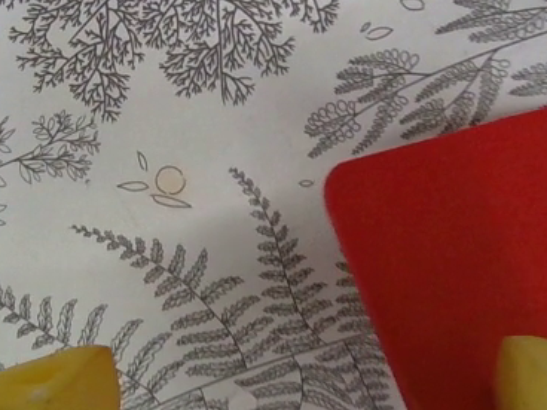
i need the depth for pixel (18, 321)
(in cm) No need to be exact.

roughly 15 cm

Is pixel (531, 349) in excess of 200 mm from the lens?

no

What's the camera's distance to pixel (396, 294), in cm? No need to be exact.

roughly 12 cm

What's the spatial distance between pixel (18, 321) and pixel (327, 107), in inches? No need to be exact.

roughly 4 in

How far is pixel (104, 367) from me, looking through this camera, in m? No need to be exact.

roughly 0.09 m

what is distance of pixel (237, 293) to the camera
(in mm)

roughly 146 mm

